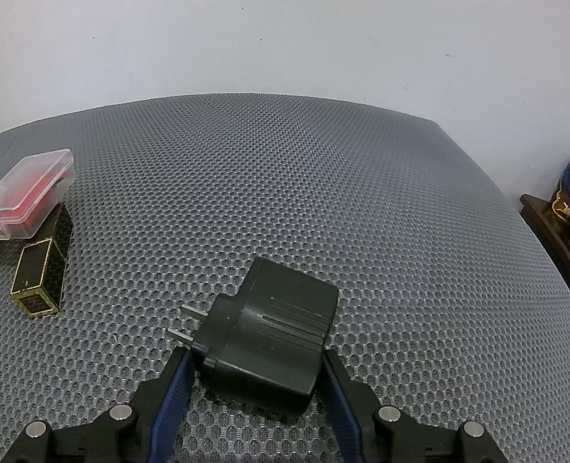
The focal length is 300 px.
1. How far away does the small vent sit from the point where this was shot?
No small vent visible
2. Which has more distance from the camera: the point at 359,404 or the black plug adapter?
The black plug adapter
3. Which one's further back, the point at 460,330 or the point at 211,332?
The point at 460,330
